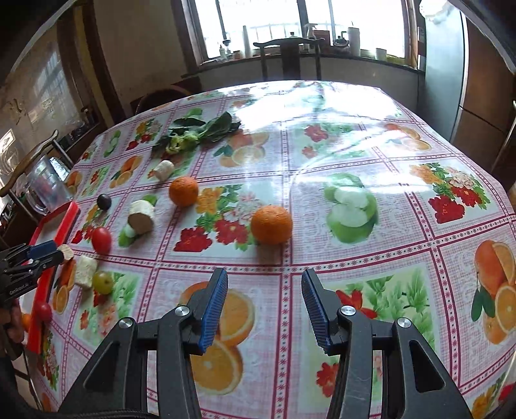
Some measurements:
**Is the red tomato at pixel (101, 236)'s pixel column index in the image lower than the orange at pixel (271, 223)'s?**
yes

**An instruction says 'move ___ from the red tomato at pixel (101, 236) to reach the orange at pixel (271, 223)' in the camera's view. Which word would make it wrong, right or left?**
left

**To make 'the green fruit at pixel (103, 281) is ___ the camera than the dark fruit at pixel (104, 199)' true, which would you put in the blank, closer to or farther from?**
closer to

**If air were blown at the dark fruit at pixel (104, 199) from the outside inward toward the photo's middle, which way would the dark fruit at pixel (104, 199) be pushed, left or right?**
right

